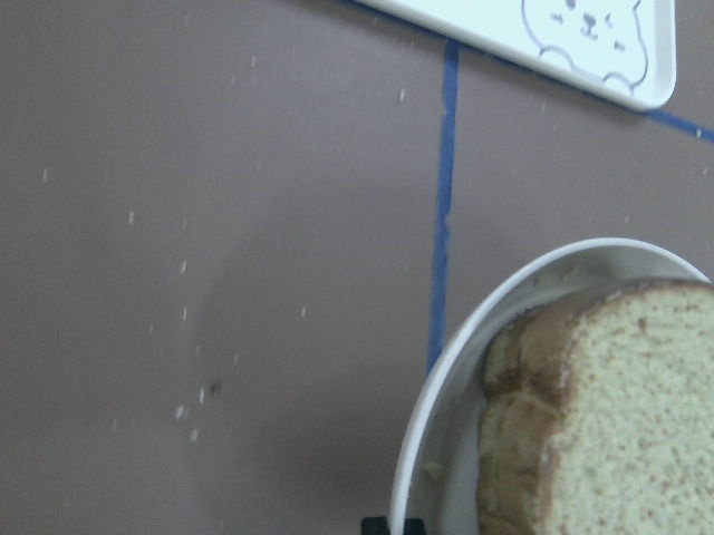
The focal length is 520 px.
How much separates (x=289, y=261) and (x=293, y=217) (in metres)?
0.020

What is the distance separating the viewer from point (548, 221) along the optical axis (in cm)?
30.4

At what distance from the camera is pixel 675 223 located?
35.6 centimetres

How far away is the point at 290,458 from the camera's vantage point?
0.753ft

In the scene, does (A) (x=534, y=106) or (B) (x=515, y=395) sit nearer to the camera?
(B) (x=515, y=395)

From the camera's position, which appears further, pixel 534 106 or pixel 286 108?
pixel 534 106

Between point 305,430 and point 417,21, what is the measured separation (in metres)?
0.217

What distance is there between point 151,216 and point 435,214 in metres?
0.139

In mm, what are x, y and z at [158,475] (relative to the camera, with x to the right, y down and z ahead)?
(-79, 82, 207)

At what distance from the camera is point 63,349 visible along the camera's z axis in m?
0.196

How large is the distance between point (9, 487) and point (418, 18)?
27.8 centimetres

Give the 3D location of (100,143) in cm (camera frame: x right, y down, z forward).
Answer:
(-10.3, -5.1, 20.8)

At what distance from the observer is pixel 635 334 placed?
0.146 metres

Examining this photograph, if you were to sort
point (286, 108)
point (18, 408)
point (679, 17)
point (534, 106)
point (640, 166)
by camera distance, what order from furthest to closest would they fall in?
point (679, 17) → point (640, 166) → point (534, 106) → point (286, 108) → point (18, 408)

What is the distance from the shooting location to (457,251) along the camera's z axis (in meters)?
0.276

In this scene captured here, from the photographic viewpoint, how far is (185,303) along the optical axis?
217 mm

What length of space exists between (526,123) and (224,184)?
0.598 feet

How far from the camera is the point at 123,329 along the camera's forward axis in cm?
20.6

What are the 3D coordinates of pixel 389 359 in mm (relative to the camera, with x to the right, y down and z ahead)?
(16, 44, 254)

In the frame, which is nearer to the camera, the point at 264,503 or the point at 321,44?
the point at 264,503

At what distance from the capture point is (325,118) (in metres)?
0.248

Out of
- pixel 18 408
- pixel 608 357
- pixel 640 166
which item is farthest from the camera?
pixel 640 166

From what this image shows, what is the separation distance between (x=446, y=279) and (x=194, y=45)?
16.3 cm
